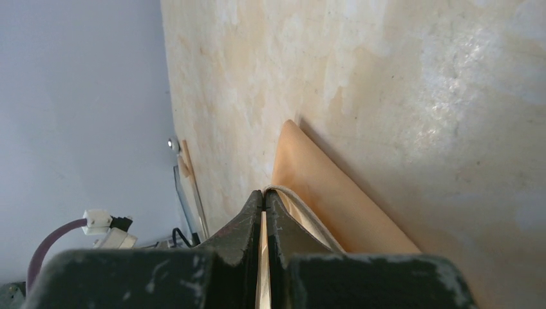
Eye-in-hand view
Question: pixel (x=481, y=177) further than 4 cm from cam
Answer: Yes

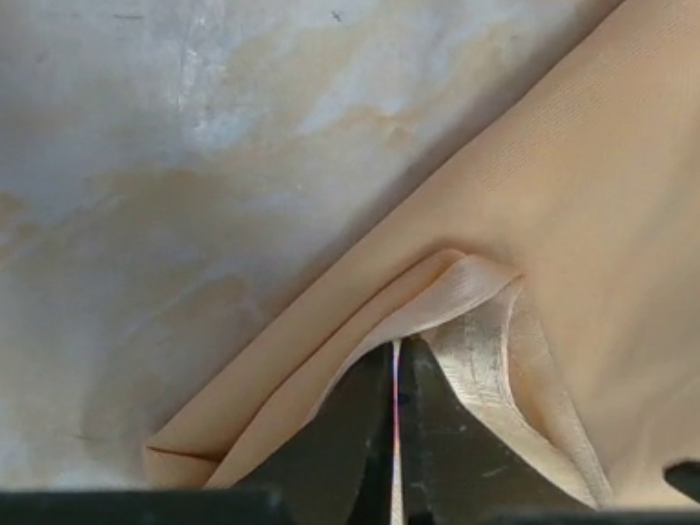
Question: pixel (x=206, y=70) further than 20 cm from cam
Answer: No

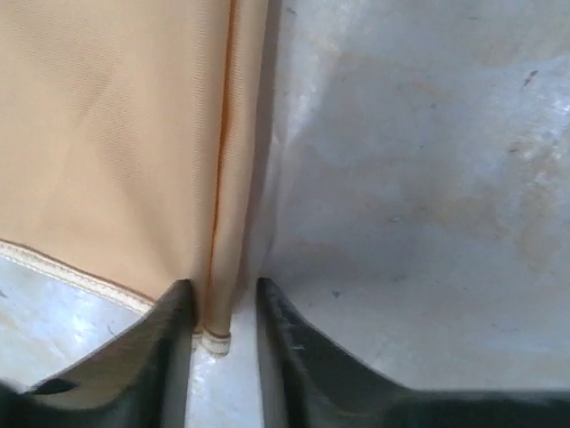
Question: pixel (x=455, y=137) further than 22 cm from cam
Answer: No

